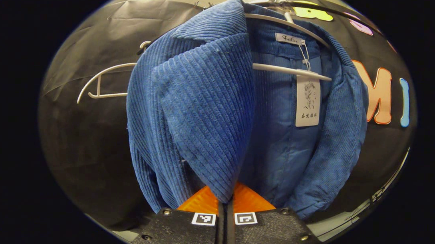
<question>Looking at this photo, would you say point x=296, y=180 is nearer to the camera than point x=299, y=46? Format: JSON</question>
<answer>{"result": false}</answer>
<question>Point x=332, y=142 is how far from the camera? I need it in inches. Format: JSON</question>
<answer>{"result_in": 4.7}</answer>
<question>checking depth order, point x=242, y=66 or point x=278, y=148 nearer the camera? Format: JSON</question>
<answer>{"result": "point x=242, y=66"}</answer>
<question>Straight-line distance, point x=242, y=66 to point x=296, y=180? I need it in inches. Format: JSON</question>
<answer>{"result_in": 8.1}</answer>
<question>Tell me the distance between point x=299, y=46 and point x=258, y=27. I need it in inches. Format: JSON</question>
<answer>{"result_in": 2.4}</answer>
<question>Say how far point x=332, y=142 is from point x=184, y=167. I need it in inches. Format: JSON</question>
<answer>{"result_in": 7.3}</answer>
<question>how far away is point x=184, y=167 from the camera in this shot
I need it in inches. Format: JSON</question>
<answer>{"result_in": 3.9}</answer>
